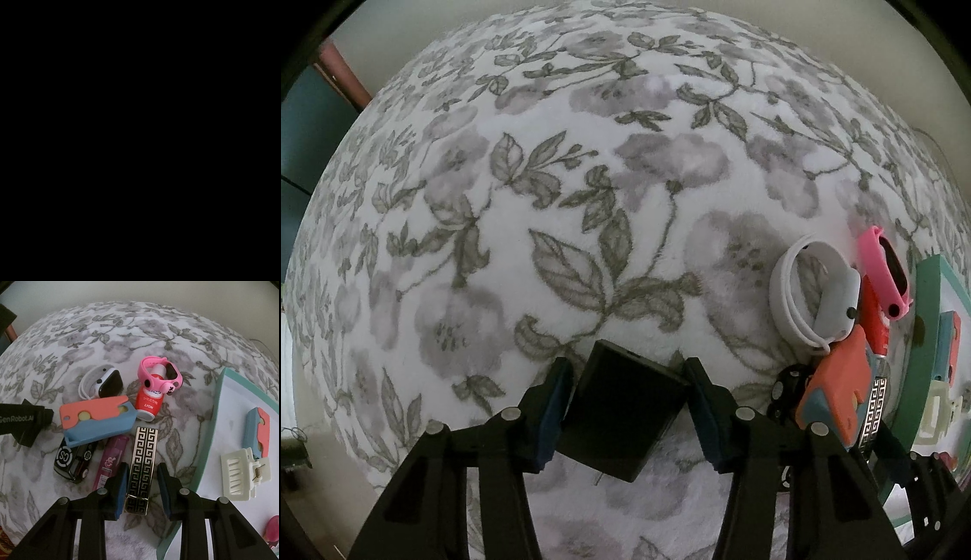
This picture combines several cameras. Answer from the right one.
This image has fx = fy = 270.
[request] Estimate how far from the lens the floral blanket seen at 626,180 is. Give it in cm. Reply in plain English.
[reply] The floral blanket seen at 626,180 is at a depth of 14.1 centimeters.
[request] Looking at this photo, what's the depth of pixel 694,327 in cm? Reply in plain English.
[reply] The camera sees pixel 694,327 at a depth of 12.6 centimeters.
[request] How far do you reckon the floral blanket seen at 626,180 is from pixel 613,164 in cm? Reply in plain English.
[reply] The segment joining the floral blanket seen at 626,180 and pixel 613,164 has a length of 1.5 centimeters.
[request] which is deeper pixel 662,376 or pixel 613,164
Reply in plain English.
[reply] Comparing pixel 613,164 and pixel 662,376, the more distant object is pixel 613,164.
